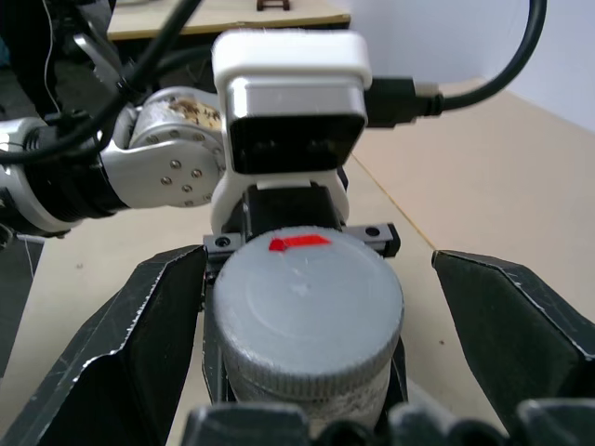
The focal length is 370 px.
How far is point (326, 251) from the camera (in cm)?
10.0
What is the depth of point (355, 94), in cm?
10.3
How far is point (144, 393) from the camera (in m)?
0.062
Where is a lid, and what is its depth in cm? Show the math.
Pixel: (307, 301)
Edge pixels: (213, 312), (403, 312)
Span in the image = 403 − 213 = 190 px
True span ≈ 4.5 cm
Depth = focal length × true span ÷ span in the image = 370 × 4.5 ÷ 190 = 8.8 cm
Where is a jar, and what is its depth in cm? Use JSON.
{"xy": [311, 395], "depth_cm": 7.5}
